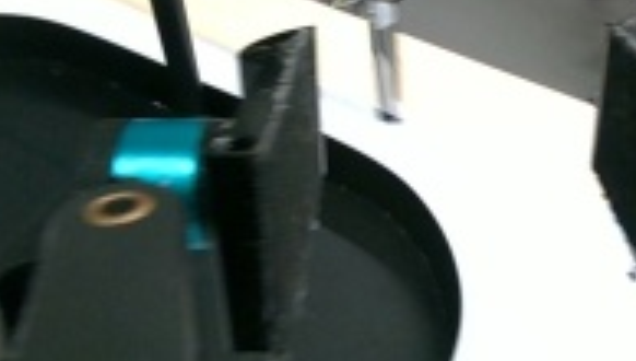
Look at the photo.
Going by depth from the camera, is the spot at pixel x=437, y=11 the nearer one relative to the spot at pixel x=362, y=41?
no
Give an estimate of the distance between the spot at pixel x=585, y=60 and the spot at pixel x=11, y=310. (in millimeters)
approx. 1398 mm
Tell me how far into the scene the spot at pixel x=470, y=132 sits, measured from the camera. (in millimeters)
approx. 355 mm
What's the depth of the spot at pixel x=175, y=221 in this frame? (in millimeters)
approx. 75 mm
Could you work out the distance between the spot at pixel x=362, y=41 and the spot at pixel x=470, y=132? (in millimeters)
approx. 88 mm
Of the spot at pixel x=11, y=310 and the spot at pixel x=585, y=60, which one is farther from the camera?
the spot at pixel x=585, y=60
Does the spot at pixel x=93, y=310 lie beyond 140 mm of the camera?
no
